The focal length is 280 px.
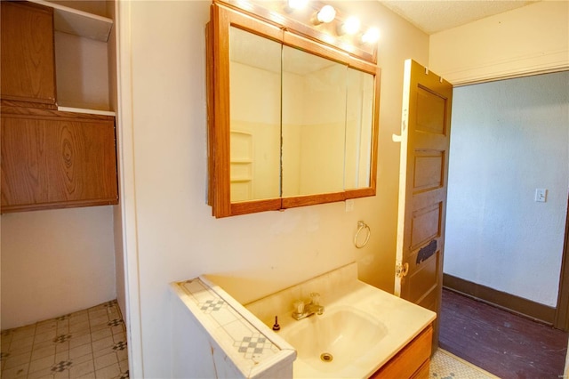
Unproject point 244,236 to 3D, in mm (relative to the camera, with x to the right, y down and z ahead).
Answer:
(-163, 188, 1135)

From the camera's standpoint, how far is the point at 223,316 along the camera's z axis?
2.70 feet

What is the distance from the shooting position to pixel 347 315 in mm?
1329

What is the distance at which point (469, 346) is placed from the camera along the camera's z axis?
2076 millimetres

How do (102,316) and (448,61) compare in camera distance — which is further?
(448,61)

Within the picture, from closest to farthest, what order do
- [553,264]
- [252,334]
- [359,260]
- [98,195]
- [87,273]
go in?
1. [252,334]
2. [98,195]
3. [87,273]
4. [359,260]
5. [553,264]

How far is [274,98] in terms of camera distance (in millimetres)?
1177

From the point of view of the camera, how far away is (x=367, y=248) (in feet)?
5.68

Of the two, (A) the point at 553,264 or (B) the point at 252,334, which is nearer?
(B) the point at 252,334

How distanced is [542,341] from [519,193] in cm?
116

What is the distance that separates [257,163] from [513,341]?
2458 mm

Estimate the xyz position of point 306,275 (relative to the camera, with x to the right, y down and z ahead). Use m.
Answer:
(0.11, 0.42, 1.39)

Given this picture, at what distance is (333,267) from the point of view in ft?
4.99

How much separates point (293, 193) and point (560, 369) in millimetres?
2218

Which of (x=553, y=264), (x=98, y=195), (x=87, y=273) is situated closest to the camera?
(x=98, y=195)

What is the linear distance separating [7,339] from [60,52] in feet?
3.29

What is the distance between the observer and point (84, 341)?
1.02 metres

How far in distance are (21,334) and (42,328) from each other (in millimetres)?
54

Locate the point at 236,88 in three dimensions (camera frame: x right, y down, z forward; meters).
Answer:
(-0.18, -0.37, 1.04)

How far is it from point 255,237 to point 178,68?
26.9 inches

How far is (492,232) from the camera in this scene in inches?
103

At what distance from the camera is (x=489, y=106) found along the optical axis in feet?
8.59

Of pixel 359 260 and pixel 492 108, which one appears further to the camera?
pixel 492 108
